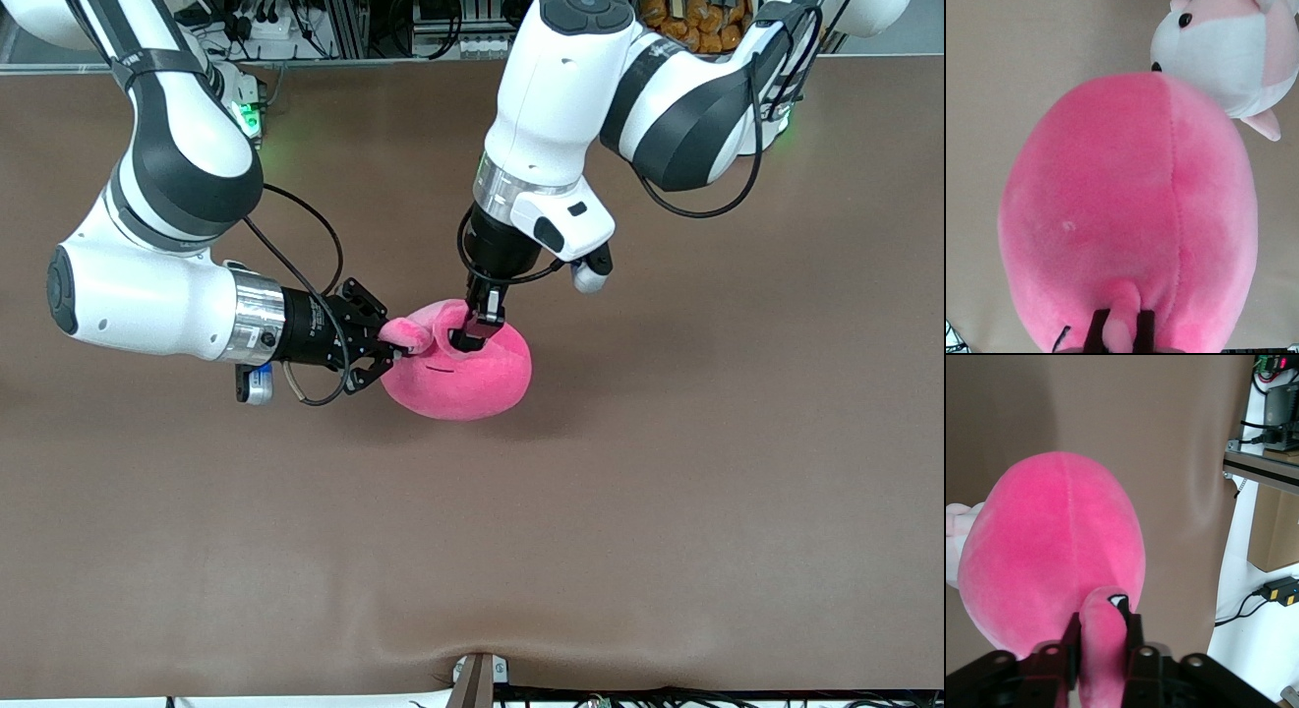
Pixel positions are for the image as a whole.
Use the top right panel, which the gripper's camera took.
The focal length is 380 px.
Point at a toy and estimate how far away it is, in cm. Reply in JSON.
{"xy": [1128, 209], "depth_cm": 18.0}
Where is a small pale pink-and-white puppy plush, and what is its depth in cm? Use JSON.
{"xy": [1233, 44], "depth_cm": 24.7}
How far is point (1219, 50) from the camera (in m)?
0.248
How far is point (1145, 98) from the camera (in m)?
0.205
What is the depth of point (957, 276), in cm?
81.7
